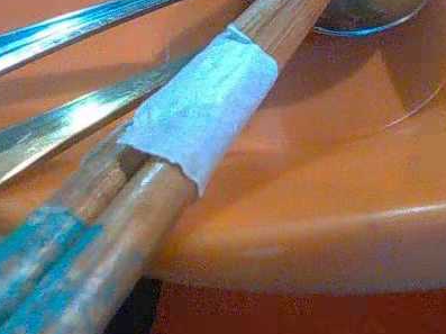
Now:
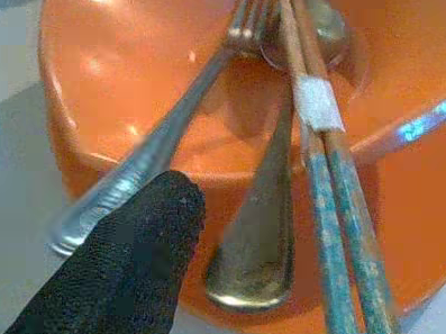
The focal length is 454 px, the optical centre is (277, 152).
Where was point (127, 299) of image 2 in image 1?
on the gripper
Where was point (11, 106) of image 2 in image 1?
out of view
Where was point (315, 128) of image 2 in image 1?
moved
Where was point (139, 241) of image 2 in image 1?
on the gripper
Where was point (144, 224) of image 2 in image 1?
on the gripper
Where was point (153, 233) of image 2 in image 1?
on the gripper
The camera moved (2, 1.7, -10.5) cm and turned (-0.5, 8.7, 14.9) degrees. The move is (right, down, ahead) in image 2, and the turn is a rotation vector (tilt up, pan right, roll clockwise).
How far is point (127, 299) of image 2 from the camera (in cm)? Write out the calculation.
Match in image 1: it moves with the camera, so can't triangulate
Estimated depth ≈ 6.7 cm
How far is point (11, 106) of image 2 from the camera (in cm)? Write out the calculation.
Match in image 1: out of view, so can't triangulate
Estimated depth ≈ 24.1 cm
